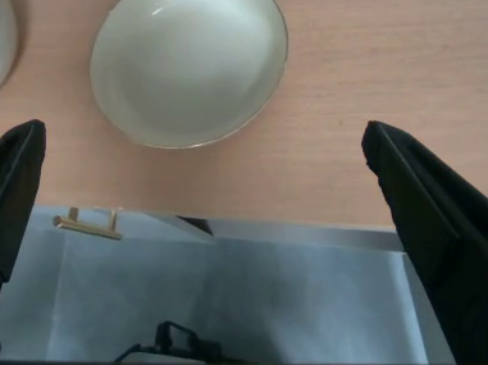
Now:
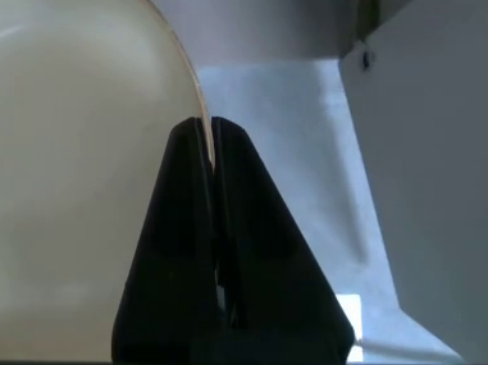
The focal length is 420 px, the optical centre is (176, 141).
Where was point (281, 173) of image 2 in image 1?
[380, 340]
